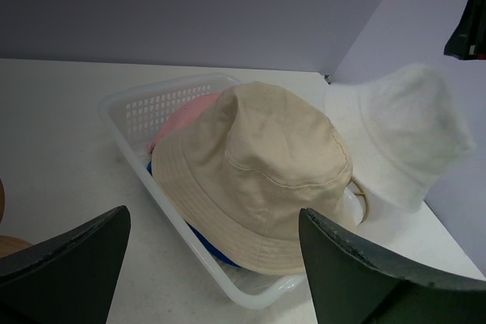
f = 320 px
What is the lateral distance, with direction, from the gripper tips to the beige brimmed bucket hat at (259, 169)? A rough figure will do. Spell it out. three centimetres right
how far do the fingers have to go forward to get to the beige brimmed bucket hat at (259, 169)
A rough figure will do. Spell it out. eleven centimetres
